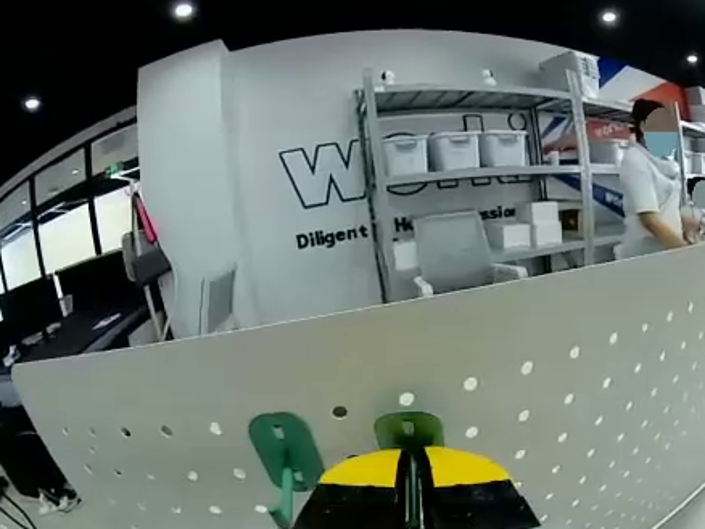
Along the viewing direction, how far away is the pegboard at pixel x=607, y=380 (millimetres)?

The camera is 129 millimetres from the pegboard at pixel x=607, y=380.

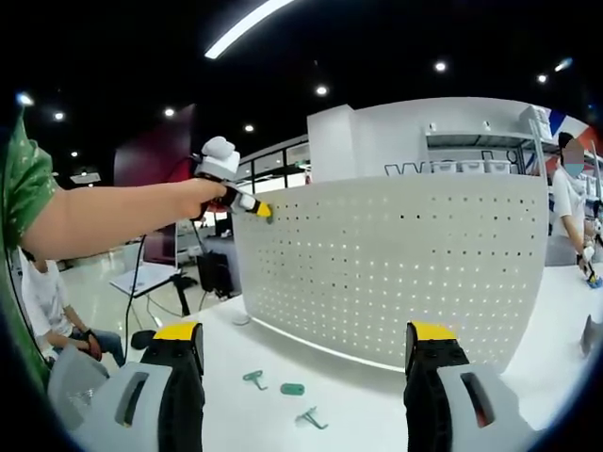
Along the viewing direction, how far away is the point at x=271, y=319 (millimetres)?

The camera is 507 millimetres from the point at x=271, y=319.

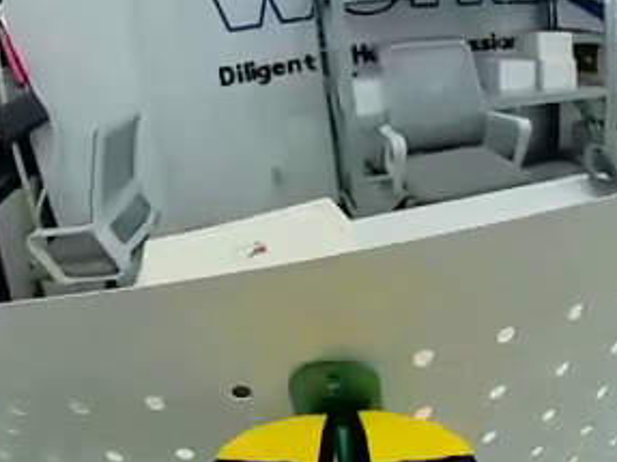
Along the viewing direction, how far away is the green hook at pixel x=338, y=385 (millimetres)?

The camera is 118 millimetres from the green hook at pixel x=338, y=385.

